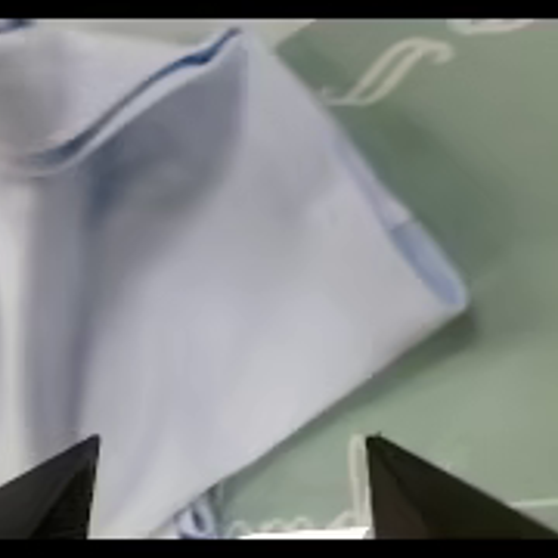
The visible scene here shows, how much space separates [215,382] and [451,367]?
0.089 m

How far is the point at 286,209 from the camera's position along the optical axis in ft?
0.709

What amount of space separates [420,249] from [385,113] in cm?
3.7

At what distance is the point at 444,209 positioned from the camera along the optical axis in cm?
18.9

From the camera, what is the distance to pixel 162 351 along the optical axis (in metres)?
0.267

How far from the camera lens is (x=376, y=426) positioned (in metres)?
0.228

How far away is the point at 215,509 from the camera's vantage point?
287 mm

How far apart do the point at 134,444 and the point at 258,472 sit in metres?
0.059

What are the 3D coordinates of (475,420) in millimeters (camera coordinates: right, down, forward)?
(56, 41, 207)

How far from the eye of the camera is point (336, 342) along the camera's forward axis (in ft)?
0.727

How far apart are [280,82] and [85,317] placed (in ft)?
0.431

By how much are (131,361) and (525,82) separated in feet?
0.575

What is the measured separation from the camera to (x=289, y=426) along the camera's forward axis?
24.3 centimetres

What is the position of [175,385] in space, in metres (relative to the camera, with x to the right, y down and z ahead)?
(-0.040, 0.041, 0.269)

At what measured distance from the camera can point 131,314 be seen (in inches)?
10.61

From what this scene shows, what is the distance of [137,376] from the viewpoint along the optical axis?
27.8 cm

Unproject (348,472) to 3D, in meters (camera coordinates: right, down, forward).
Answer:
(0.024, 0.066, 0.241)
